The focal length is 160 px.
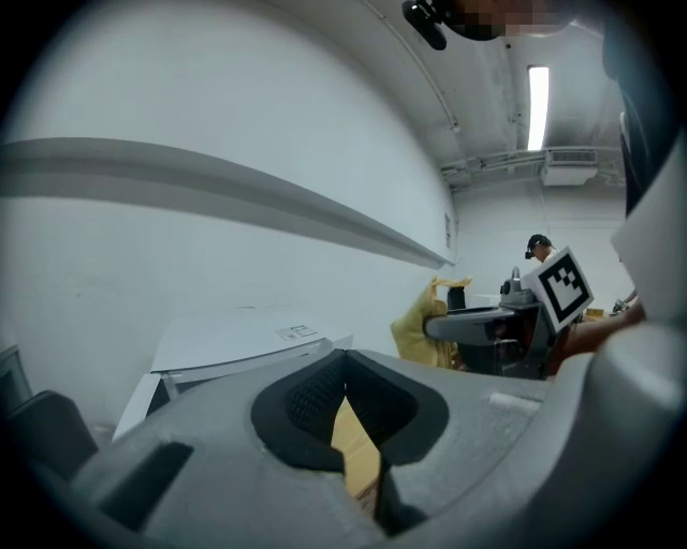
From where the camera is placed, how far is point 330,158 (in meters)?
0.693

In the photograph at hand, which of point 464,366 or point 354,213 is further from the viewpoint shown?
point 354,213

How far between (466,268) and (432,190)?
1.794 metres

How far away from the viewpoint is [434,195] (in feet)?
6.238

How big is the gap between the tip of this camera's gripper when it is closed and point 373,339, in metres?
1.224

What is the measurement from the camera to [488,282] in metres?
2.389

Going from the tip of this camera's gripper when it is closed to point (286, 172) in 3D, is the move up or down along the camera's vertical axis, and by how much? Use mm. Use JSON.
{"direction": "up", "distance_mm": 442}

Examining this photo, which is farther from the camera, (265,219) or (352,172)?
(352,172)

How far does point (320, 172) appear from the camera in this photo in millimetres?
658

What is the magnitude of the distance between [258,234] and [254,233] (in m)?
0.015

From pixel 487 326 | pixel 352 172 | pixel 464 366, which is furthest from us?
pixel 352 172

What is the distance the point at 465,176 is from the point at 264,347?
3.870m

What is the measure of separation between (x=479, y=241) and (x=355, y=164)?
3.066m

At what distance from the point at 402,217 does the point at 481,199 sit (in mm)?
2851

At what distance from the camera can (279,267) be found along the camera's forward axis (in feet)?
2.340

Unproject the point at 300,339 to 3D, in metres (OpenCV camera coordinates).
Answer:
(-0.106, 0.162, 0.369)

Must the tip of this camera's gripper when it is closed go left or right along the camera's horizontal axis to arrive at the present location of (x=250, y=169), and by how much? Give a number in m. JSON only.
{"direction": "left", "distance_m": 0.334}

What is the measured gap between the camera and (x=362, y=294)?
111.7 centimetres

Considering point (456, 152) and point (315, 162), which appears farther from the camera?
point (456, 152)

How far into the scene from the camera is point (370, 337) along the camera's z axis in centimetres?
119.8

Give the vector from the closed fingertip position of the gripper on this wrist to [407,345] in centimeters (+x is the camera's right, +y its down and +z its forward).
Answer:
(6.8, 3.4, 6.7)

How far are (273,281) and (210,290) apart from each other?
26.0cm

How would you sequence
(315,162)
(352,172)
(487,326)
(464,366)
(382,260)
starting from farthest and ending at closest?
(382,260)
(352,172)
(315,162)
(464,366)
(487,326)

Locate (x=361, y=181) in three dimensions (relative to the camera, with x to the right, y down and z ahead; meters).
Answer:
(0.100, -0.521, 0.853)

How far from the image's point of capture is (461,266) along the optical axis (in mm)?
2783

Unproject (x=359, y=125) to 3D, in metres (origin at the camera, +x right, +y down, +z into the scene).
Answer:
(0.100, -0.962, 0.842)

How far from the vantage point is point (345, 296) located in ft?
3.288
